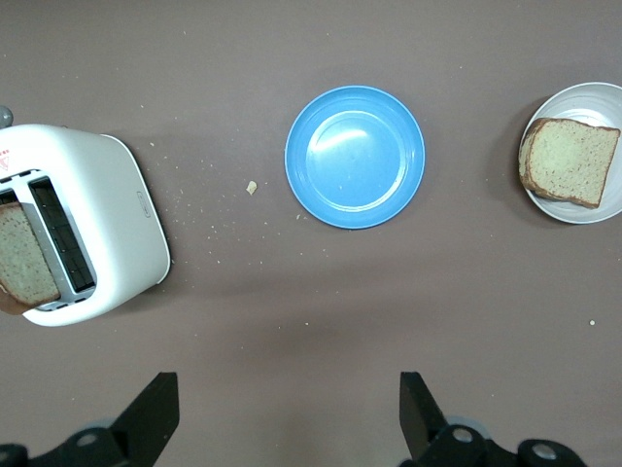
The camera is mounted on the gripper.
depth at pixel (397, 228) - 56.7 cm
pixel (431, 417) distance from lens - 11.5 cm
pixel (207, 422) observed depth - 61.2 cm
pixel (513, 291) distance from viewpoint - 58.3 cm
estimated 3D distance, pixel (397, 228) to pixel (207, 422) - 43.9 cm
distance from pixel (513, 291) to pixel (339, 102) - 39.1 cm
camera-to-pixel (446, 248) distance - 57.2 cm
